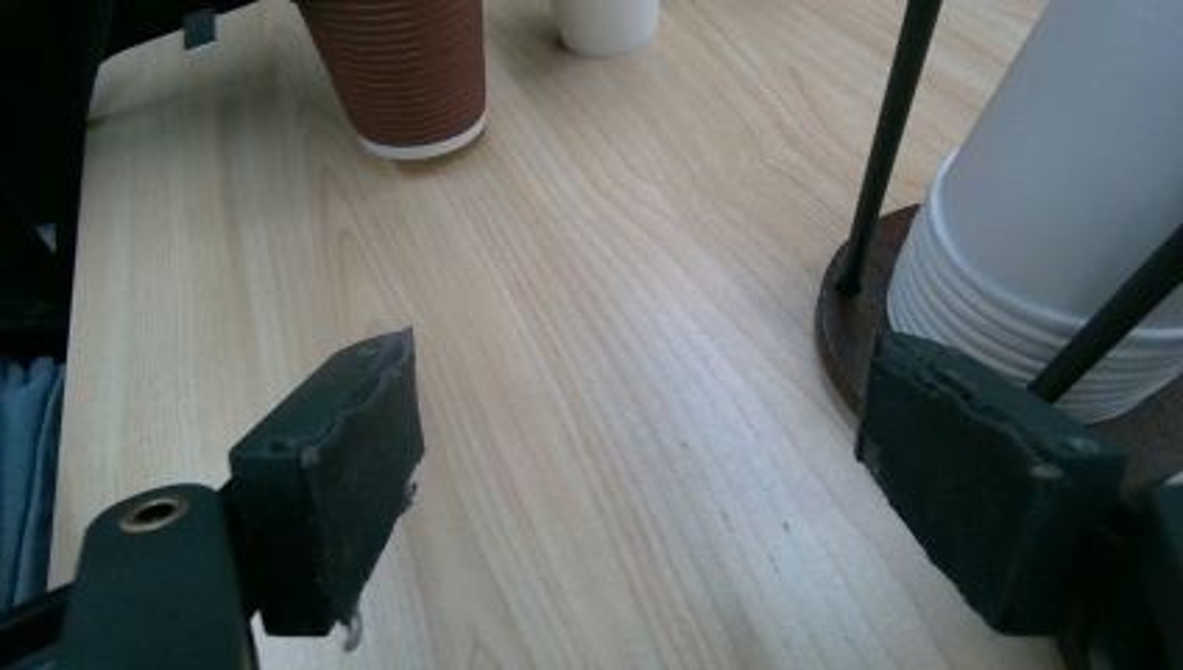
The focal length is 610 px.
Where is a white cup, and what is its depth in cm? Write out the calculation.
Location: (609, 37)
Opposite edges: (559, 27), (657, 27)
Size in the image = 657 - 559 = 98 px
Physical size ~ 5.2 cm
Depth = focal length * physical size / size in the image = 610 * 5.2 / 98 = 32.4 cm
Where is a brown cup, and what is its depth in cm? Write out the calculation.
Location: (400, 48)
Opposite edges: (333, 79), (484, 79)
Size in the image = 484 - 333 = 151 px
Physical size ~ 6.3 cm
Depth = focal length * physical size / size in the image = 610 * 6.3 / 151 = 25.5 cm
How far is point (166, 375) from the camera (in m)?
0.242
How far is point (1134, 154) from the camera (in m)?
0.110
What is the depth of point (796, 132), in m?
0.267
